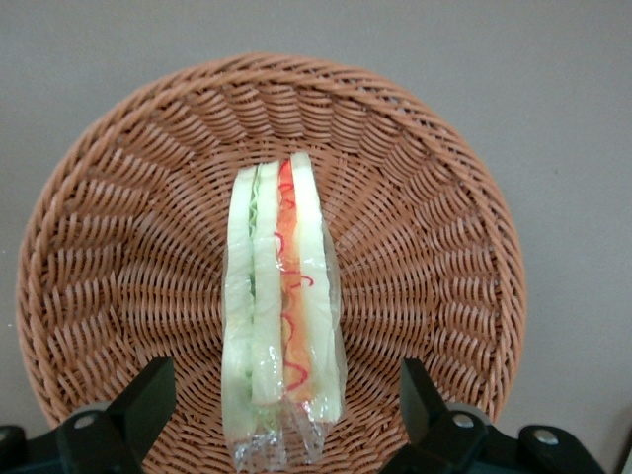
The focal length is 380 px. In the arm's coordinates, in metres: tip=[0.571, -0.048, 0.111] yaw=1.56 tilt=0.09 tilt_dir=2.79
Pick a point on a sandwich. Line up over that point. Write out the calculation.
Sandwich: at (281, 307)
Where the gripper would land: (290, 364)
Error right in the image ≈ -0.003 m
Error up in the image ≈ 0.026 m
Image right, in the arm's axes = (cos(yaw), sin(yaw)) = (cos(1.56), sin(1.56)) = (0.011, 1.000)
Image up, in the arm's axes = (-sin(yaw), cos(yaw)) = (-1.000, 0.011)
Move = error right · image right + error up · image up = -0.003 · (0.011, 1.000) + 0.026 · (-1.000, 0.011) = (-0.026, -0.003) m
Target = tip + move = (0.571, -0.048) + (-0.026, -0.003) = (0.545, -0.051) m
Length of the move = √((-0.026)² + (-0.003)²) = 0.026 m
Lined up to begin with (within 0.02 m)? 0.026 ≥ 0.02, so no
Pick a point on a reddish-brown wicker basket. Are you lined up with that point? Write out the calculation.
Reddish-brown wicker basket: at (434, 197)
Where the gripper would land: (290, 364)
Error right in the image ≈ 0.088 m
Error up in the image ≈ 0.072 m
Image right, in the arm's axes = (cos(yaw), sin(yaw)) = (cos(1.56), sin(1.56)) = (0.011, 1.000)
Image up, in the arm's axes = (-sin(yaw), cos(yaw)) = (-1.000, 0.011)
Move = error right · image right + error up · image up = 0.088 · (0.011, 1.000) + 0.072 · (-1.000, 0.011) = (-0.071, 0.089) m
Target = tip + move = (0.571, -0.048) + (-0.071, 0.089) = (0.500, 0.041) m
Length of the move = √((-0.071)² + 0.089²) = 0.114 m
Lined up (within 0.02 m)? 0.114 ≥ 0.02, so no
